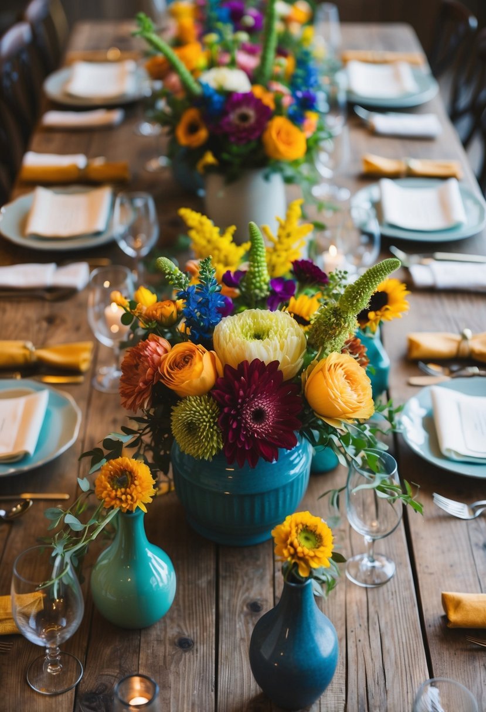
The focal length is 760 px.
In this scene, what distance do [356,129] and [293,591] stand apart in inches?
74.5

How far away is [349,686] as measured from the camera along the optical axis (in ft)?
3.09

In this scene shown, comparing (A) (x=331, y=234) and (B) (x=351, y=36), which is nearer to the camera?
(A) (x=331, y=234)

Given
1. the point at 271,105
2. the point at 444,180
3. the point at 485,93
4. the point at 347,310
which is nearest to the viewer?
the point at 347,310

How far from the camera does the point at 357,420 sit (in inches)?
39.5

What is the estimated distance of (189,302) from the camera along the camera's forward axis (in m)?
0.95

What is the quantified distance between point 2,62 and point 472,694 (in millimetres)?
2417

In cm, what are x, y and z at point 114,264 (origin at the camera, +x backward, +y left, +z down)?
(-179, 31, -22)

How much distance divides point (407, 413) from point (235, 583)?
459 millimetres

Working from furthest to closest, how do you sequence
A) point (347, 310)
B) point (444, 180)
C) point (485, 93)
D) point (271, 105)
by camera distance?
point (485, 93), point (444, 180), point (271, 105), point (347, 310)

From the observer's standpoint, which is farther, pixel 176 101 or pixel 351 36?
pixel 351 36

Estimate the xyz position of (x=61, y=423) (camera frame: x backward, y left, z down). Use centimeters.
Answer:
(-134, 32, 12)

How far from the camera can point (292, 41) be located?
2.32 m

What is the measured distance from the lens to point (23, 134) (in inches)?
113

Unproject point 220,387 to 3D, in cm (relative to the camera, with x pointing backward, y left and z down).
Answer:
(-88, 3, 4)

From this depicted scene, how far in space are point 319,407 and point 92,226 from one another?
3.72ft

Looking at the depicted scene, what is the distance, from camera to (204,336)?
97cm

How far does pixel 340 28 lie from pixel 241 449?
2.73 m

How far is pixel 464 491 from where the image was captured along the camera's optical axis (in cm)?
122

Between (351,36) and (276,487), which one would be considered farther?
(351,36)

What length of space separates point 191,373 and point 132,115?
1.85m

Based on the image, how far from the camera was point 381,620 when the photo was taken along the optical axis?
3.37ft

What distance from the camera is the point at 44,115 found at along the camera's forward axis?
2.48 meters
